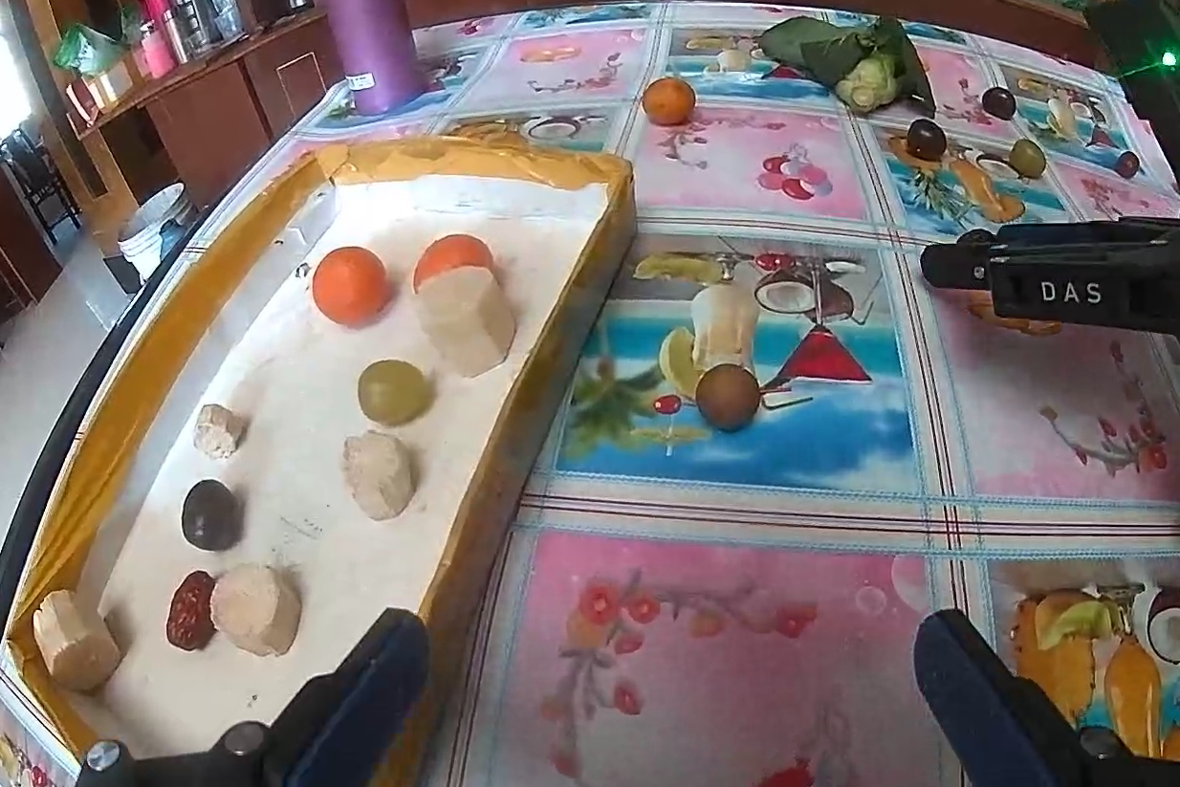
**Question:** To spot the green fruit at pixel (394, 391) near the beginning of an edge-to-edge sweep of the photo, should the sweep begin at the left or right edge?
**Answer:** Left

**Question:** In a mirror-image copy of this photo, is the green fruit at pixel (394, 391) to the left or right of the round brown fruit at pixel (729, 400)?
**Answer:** Right

